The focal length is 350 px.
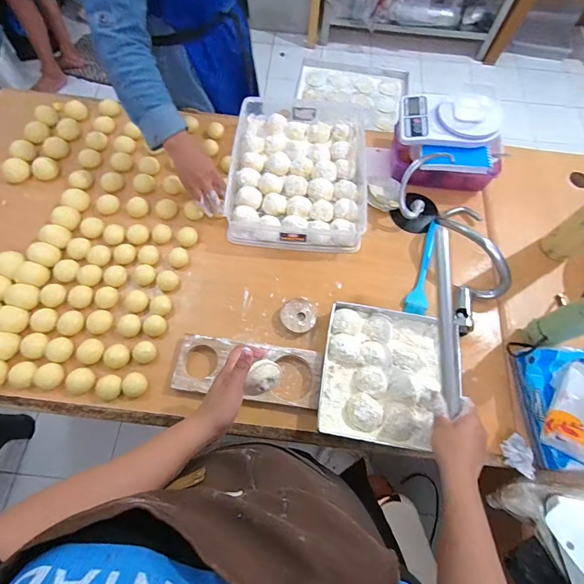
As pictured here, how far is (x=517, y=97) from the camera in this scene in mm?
1953

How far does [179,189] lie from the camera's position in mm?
787

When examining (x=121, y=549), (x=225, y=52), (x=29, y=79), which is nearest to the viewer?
(x=121, y=549)

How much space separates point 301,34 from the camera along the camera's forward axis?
6.694ft

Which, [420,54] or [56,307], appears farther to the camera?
[420,54]

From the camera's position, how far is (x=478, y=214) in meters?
0.775

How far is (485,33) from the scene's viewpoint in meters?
1.904

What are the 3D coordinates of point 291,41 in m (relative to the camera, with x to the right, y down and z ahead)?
(-0.005, -1.468, 2.064)

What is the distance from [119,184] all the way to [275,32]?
1.837 metres

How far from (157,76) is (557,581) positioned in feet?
3.339

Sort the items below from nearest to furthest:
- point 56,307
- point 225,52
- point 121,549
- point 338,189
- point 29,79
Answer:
point 121,549
point 56,307
point 338,189
point 225,52
point 29,79

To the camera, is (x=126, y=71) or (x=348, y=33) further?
(x=348, y=33)

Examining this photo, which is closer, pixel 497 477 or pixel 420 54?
pixel 497 477

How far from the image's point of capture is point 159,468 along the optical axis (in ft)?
1.270

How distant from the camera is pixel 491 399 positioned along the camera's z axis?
2.038ft

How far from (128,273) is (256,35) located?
6.581 ft

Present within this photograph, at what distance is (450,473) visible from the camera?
454 millimetres

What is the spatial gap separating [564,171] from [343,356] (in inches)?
27.98

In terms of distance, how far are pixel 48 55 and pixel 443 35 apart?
2095mm

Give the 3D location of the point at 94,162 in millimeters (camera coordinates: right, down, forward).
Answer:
(-454, -299, 810)

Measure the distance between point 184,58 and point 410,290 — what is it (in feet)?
2.385

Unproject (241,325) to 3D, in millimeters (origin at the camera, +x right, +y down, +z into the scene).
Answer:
(-96, 63, 670)

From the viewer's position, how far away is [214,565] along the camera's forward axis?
191mm
